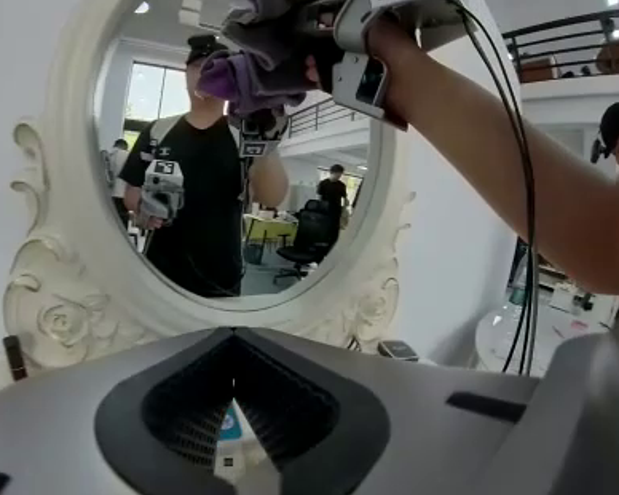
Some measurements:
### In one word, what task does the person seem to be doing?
Cleaning

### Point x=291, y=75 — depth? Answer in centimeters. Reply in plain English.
The camera is separated from point x=291, y=75 by 25 centimeters.

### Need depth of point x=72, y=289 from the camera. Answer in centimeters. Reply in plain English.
From the look of it, point x=72, y=289 is 18 centimeters from the camera.

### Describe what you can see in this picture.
A person in a black T-shirt and cap, wearing devices on both hands, holds a purple-grey cloth up to an oval mirror with an ornate cream frame, which reflects a bright room with a black office chair and other people.

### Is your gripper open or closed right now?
The dark jaws at the bottom of the view meet at their far end, so it looks closed.

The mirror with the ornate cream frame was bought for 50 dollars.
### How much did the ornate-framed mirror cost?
50 dollars

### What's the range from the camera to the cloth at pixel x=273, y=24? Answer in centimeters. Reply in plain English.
The distance between the camera and the cloth at pixel x=273, y=24 comes out to 20 centimeters.

